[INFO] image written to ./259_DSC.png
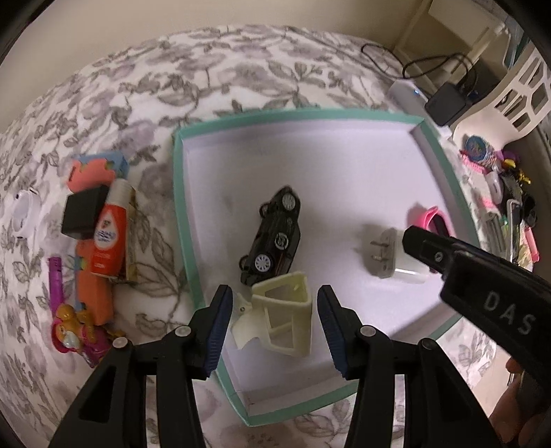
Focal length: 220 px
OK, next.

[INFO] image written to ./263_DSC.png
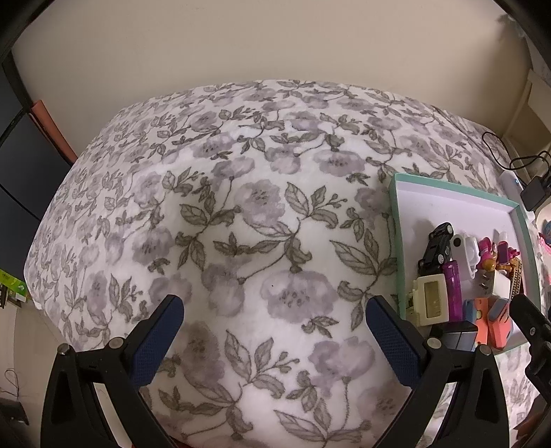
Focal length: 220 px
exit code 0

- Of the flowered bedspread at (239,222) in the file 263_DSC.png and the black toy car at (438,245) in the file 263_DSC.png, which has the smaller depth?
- Closer: the black toy car
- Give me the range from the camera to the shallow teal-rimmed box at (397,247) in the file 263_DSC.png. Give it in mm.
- Somewhere near 216 mm.
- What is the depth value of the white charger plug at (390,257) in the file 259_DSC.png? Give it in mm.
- 153 mm or so.
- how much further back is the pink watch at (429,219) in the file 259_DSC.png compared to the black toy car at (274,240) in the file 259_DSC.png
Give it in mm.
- Approximately 45 mm.
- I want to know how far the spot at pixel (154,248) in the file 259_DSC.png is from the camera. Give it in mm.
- 156 mm or so.
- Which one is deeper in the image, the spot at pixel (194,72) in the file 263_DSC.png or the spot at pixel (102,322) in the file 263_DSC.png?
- My answer is the spot at pixel (194,72) in the file 263_DSC.png.
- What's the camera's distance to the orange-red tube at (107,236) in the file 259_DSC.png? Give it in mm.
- Roughly 120 mm from the viewpoint.
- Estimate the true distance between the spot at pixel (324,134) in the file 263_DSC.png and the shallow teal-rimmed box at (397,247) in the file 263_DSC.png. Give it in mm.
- About 213 mm.
